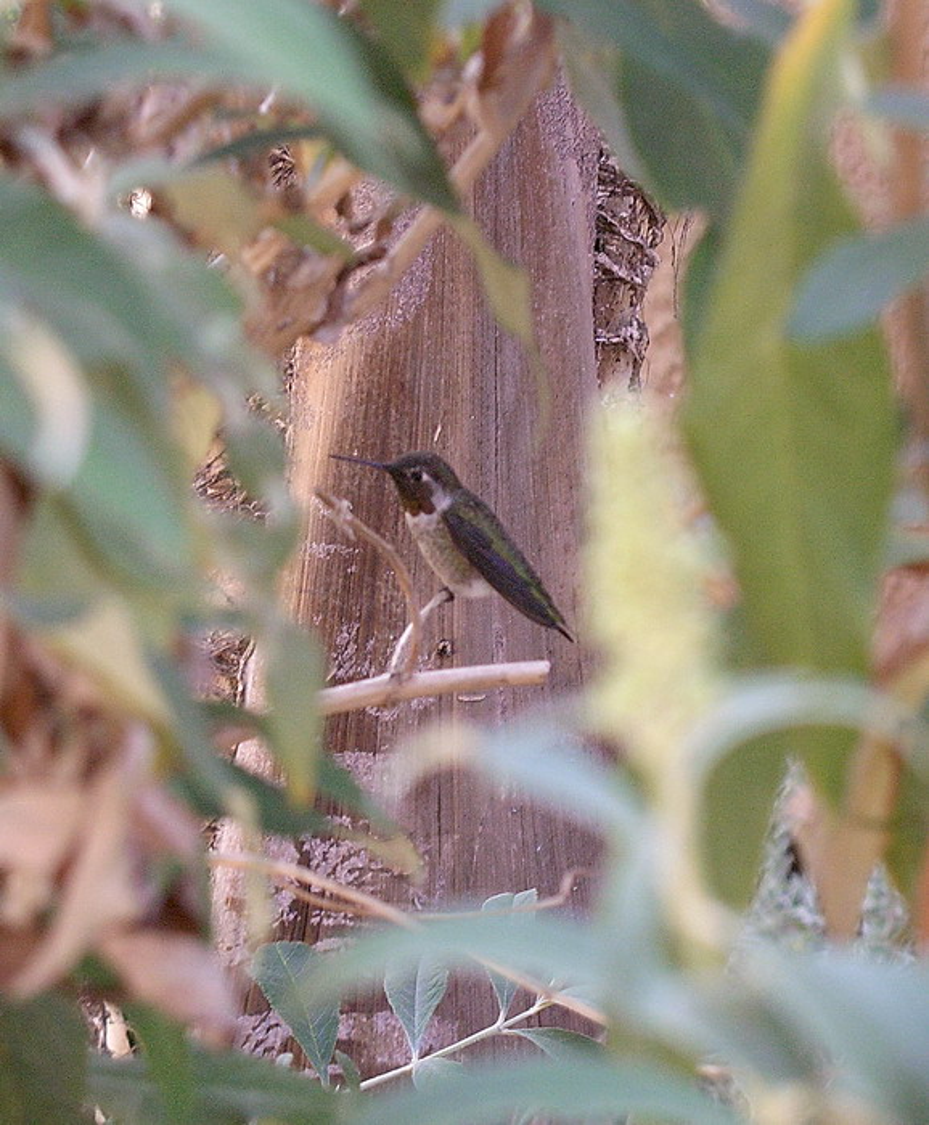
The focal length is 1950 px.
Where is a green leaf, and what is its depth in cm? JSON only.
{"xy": [458, 950], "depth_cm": 45.9}
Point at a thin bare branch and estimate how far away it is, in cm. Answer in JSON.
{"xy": [399, 920], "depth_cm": 63.5}
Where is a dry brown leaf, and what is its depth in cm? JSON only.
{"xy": [94, 871], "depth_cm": 47.2}
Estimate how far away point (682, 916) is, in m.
0.45
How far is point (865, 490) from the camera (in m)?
0.49
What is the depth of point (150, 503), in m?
0.46
